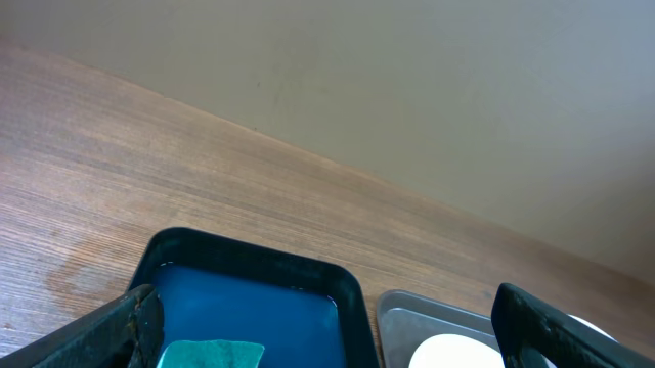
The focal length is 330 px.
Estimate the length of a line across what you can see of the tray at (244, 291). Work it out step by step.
Real size ≈ 19.0 cm
Edges: (132, 282), (368, 323)
Apparent size = √((368 - 132)² + (323 - 282)²) = 240 px
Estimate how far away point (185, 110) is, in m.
0.553
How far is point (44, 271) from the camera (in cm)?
24.3
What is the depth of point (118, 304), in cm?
7.9
